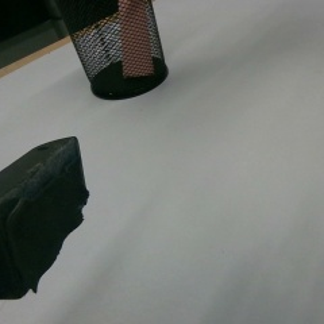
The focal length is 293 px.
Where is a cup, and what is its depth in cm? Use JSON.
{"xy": [116, 51], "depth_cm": 26.5}
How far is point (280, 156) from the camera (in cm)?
19.5
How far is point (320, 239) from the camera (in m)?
0.146
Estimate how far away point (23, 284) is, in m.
0.067
